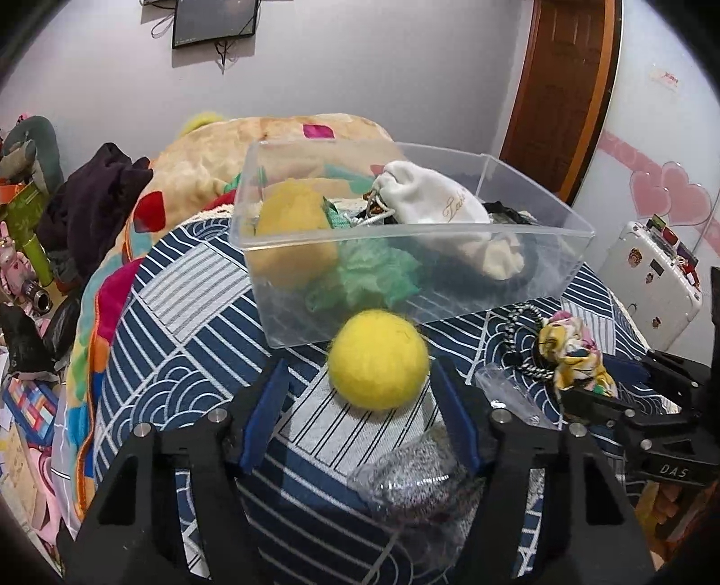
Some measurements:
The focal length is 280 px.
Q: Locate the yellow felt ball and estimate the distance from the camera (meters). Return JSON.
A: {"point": [378, 360], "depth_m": 0.11}
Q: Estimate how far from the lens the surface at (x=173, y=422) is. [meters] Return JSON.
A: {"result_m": 0.10}
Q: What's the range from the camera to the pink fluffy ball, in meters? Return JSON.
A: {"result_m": null}
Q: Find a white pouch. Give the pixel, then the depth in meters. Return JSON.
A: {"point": [432, 202], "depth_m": 0.17}
